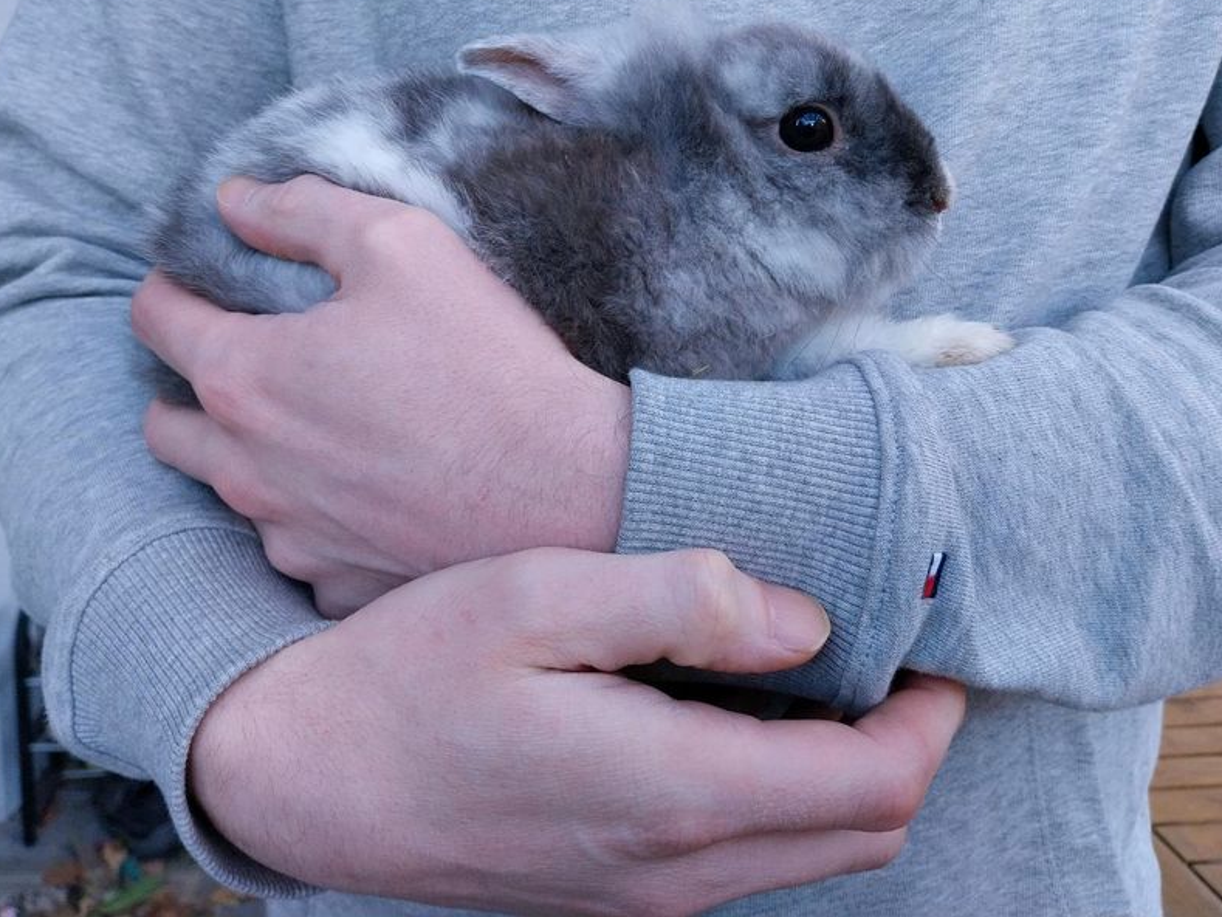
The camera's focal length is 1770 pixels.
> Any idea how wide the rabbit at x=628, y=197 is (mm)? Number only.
95
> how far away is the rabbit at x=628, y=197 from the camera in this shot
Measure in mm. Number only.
457
